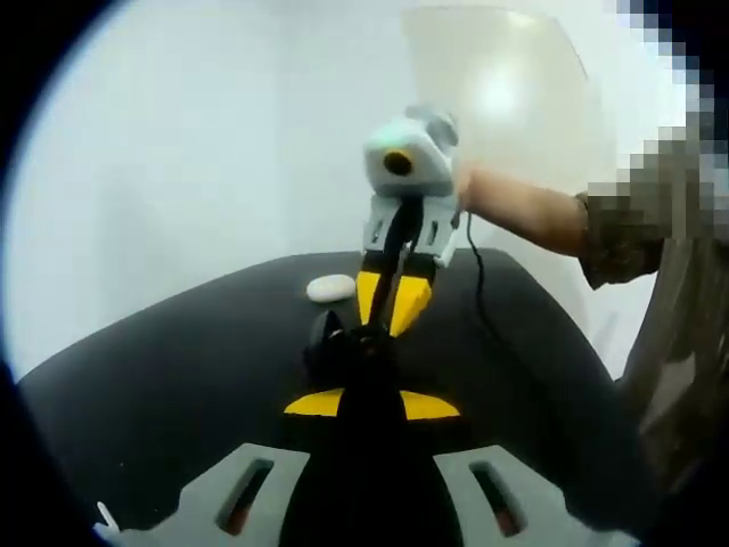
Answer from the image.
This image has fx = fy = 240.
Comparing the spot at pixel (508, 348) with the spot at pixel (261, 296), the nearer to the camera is the spot at pixel (508, 348).
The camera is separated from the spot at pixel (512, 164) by 49.7 cm.
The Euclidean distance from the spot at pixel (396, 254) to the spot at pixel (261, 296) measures 23.9 cm.
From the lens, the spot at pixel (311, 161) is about 68.2 cm away.
